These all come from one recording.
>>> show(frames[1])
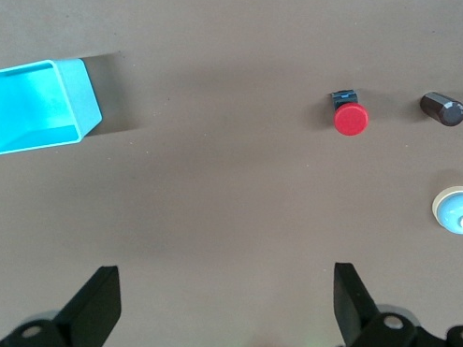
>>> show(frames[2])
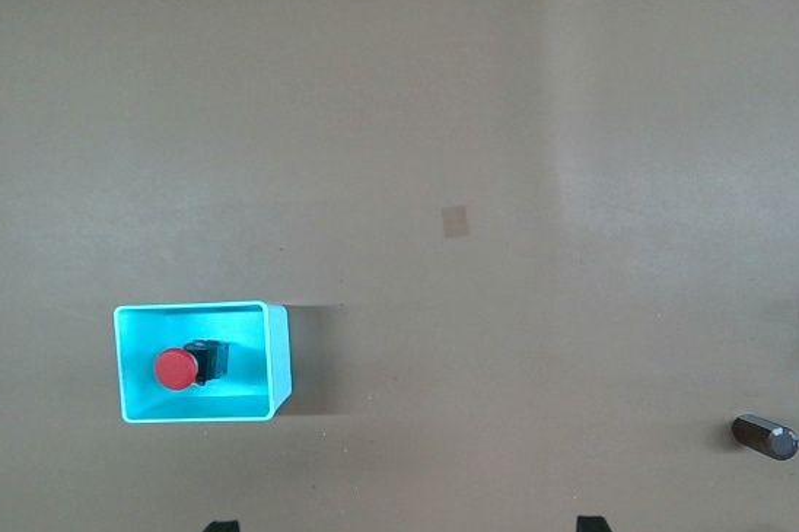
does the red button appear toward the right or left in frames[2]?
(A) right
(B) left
(B)
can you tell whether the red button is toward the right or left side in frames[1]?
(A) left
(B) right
(B)
